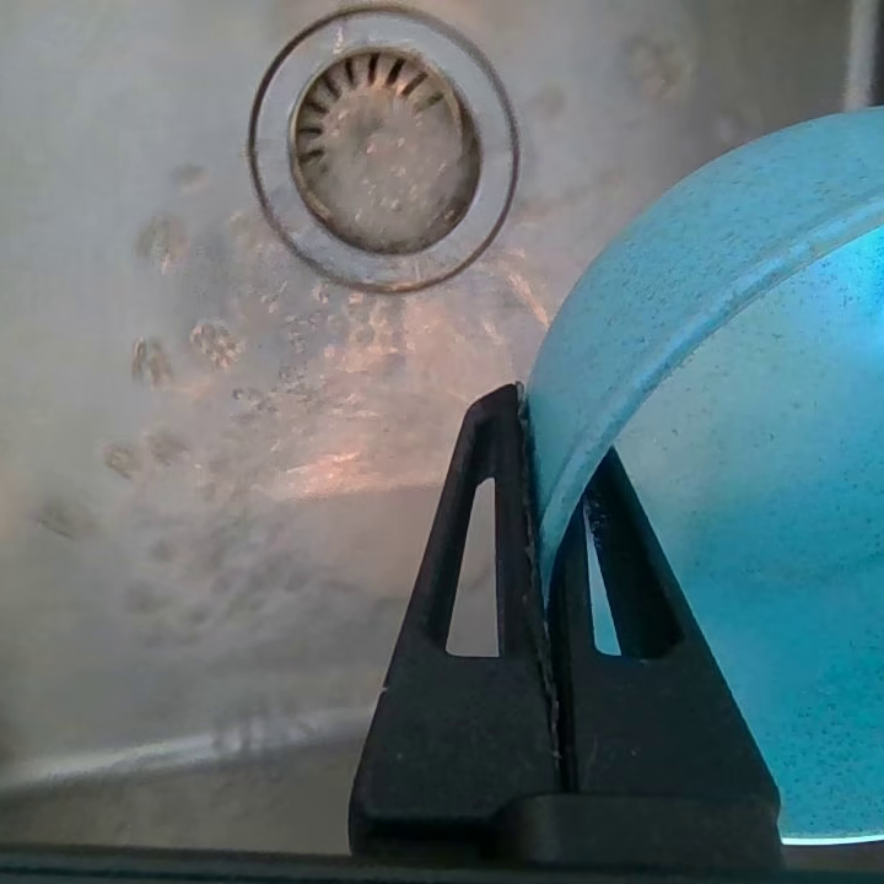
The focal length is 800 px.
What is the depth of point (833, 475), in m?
0.155
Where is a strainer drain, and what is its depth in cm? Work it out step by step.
Location: (382, 133)
Opposite edges: (251, 150), (516, 150)
Apparent size = 516 - 251 = 265 px
Physical size ~ 11.7 cm
Distance = focal length * physical size / apparent size = 800 * 11.7 / 265 = 35.3 cm
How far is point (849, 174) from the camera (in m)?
0.084
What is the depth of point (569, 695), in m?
0.080
